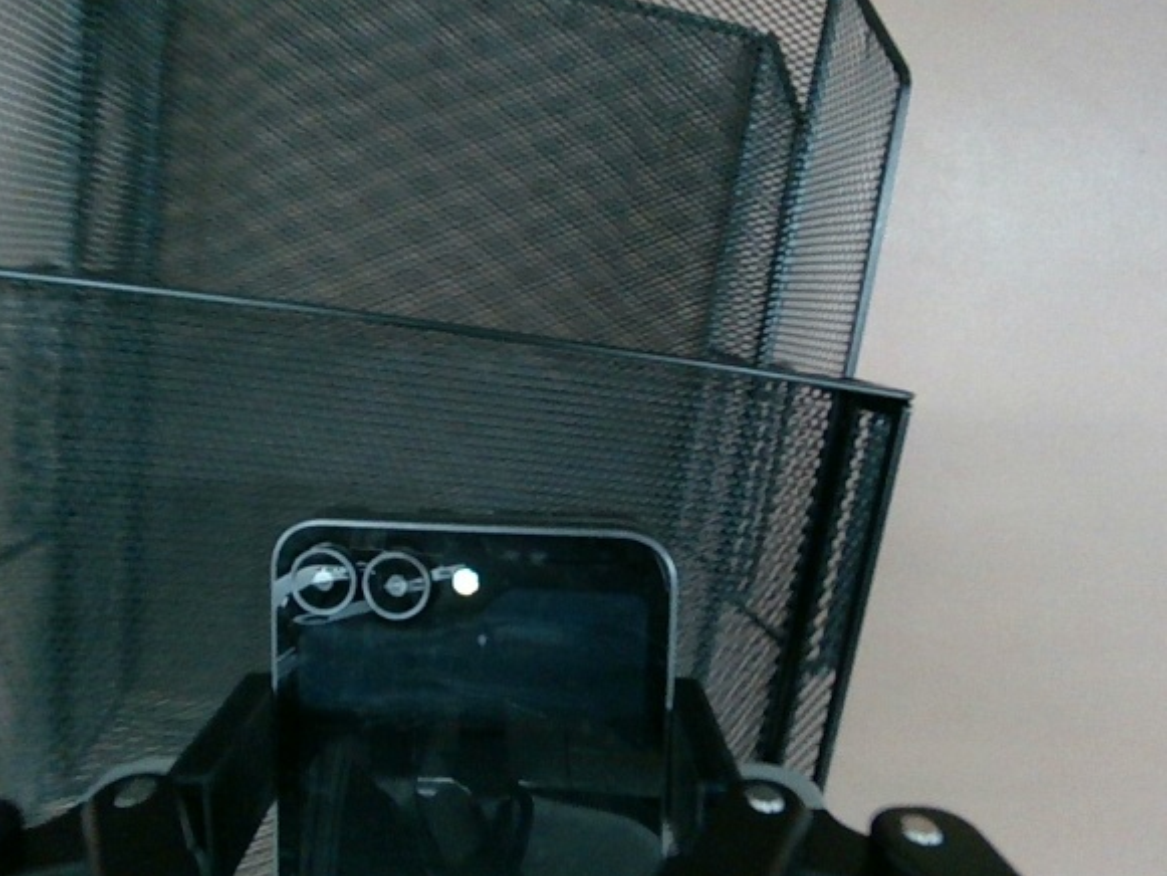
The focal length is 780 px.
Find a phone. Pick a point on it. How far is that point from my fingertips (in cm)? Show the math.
Where the fingertips would meet: at (478, 708), depth ≈ 16.4 cm
Phone: at (473, 674), depth ≈ 13.6 cm
Forward = object depth - fingertip depth = 13.6 - 16.4 = -2.8 cm
Right of the fingertips ≈ 0.1 cm
Down from the fingertips ≈ -1.6 cm
Total distance = sqrt(forward^2 + right^2 + down^2) = sqrt((-2.8)^2 + 0.1^2 + (-1.6)^2) = 3.2 cm
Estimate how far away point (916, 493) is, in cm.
37.5
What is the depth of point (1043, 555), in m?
0.390
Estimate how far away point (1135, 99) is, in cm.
35.4
